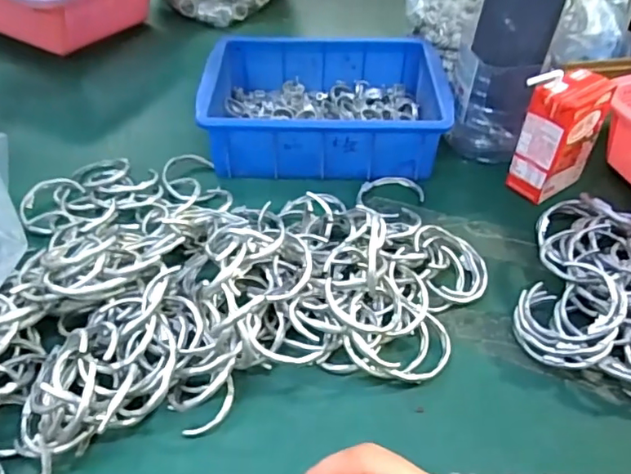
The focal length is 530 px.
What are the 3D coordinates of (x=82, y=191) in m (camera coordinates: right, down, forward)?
(-0.228, -0.044, 0.515)

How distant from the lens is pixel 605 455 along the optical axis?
1.146 ft

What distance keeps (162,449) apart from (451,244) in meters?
0.28

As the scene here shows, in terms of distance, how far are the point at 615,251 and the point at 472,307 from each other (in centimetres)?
12.5

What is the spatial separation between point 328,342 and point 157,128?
365mm

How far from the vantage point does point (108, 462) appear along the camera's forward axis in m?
0.34

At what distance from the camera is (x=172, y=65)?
0.71 meters

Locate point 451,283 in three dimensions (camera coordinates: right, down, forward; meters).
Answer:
(0.113, 0.039, 0.444)

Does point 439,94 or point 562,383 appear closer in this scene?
point 562,383

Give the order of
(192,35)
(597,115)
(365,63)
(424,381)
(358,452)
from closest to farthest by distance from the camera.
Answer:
(358,452), (424,381), (597,115), (365,63), (192,35)

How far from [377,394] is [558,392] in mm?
129

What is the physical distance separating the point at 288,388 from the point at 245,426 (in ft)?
0.13

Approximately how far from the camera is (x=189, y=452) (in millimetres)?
342

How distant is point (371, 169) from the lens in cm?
53.3

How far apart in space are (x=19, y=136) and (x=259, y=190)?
29.4 centimetres

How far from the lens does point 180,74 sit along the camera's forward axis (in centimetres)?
69.5

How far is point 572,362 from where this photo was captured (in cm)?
37.8

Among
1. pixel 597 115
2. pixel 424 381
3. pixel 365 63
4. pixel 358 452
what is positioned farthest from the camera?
pixel 365 63

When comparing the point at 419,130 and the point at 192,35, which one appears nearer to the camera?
the point at 419,130

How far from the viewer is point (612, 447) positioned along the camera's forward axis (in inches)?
13.88

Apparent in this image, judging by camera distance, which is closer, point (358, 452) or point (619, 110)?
point (358, 452)

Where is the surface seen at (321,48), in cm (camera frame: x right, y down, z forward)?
(0.7, -21.5, 60.8)

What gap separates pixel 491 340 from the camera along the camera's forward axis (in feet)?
1.33
